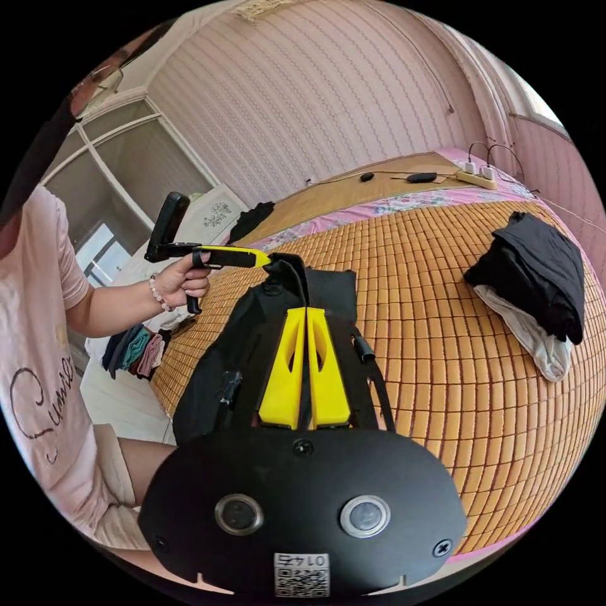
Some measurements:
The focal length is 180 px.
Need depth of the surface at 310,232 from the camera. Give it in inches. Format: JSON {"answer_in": 31.1}
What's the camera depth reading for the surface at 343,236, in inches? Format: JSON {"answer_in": 24.7}
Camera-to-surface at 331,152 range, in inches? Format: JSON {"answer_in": 50.6}
